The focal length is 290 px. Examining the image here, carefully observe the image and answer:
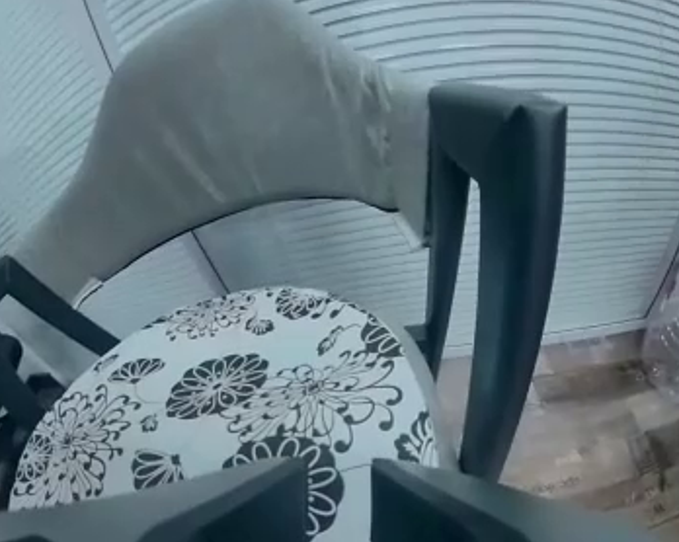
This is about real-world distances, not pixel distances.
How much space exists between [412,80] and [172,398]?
29.9 centimetres

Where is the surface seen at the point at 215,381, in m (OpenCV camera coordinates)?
(-0.104, 0.089, 0.222)

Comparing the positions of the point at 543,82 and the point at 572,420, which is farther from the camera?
the point at 572,420

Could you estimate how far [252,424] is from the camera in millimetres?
174

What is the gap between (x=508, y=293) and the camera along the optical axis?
0.100 meters

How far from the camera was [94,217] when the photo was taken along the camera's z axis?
33.1 cm

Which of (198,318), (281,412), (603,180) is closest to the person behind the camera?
(281,412)

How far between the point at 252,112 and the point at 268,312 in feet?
0.758

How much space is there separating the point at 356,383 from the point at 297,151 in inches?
10.26

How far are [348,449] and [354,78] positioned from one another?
0.913 feet

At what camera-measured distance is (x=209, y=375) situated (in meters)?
0.230

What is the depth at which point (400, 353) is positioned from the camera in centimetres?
18.2

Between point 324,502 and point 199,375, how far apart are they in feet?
0.534

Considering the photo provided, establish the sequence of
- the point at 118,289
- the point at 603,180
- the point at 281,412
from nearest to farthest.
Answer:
the point at 281,412 < the point at 603,180 < the point at 118,289

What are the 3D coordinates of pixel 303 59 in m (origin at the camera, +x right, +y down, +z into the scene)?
(-0.037, -0.215, 0.273)

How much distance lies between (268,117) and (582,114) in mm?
478

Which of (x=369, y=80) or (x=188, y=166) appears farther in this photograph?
(x=188, y=166)

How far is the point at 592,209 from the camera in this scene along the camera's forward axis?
471 mm

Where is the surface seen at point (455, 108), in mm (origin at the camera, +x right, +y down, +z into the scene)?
(50, -73, 120)

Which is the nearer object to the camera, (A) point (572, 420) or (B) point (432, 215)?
(B) point (432, 215)

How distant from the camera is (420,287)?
604 mm

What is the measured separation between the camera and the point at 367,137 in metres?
0.250

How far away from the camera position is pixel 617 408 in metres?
0.495
